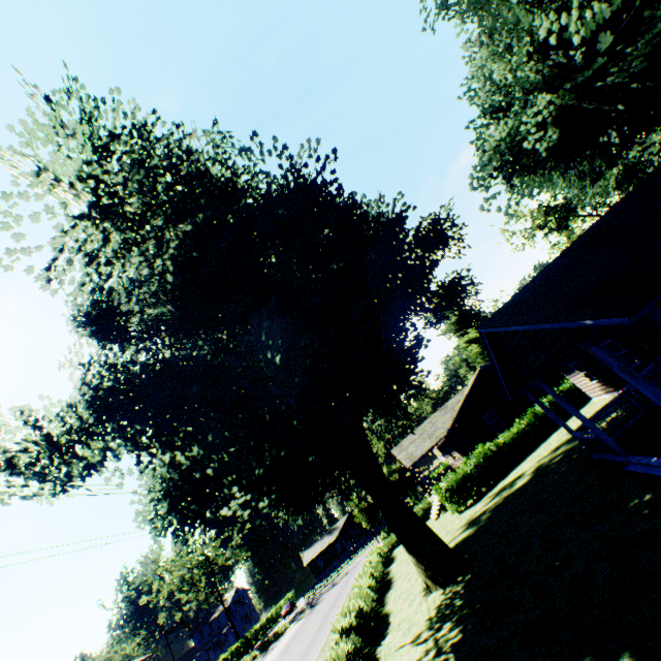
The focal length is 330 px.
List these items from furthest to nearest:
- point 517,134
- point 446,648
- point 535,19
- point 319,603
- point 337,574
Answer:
1. point 337,574
2. point 319,603
3. point 517,134
4. point 535,19
5. point 446,648

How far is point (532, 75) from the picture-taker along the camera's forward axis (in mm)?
18188

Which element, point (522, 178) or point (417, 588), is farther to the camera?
point (522, 178)

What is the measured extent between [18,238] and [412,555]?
59.6ft

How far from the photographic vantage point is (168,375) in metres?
9.77

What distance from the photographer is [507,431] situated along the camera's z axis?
25141 mm

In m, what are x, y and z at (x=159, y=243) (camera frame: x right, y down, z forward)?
(-6.72, -3.43, 12.98)

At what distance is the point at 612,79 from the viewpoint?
14.3m

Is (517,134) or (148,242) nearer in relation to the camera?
(148,242)

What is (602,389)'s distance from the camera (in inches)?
777

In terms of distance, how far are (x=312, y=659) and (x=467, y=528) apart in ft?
40.4

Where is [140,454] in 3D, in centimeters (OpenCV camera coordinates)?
(-671, 441, 1170)

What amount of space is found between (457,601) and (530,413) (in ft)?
54.8

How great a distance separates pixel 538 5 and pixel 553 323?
1372 cm

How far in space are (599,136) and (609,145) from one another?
4.46 m

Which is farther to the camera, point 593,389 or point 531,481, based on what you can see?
point 593,389

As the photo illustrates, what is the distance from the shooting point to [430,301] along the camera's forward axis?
24.0m

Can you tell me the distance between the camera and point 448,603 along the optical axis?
11.9m

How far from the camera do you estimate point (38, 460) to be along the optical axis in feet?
31.5

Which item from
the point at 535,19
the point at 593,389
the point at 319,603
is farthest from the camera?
the point at 319,603

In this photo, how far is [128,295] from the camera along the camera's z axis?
424 inches

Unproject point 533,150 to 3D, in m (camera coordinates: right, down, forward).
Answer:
(12.56, -11.15, 20.45)

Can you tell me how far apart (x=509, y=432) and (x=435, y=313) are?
10.7 metres
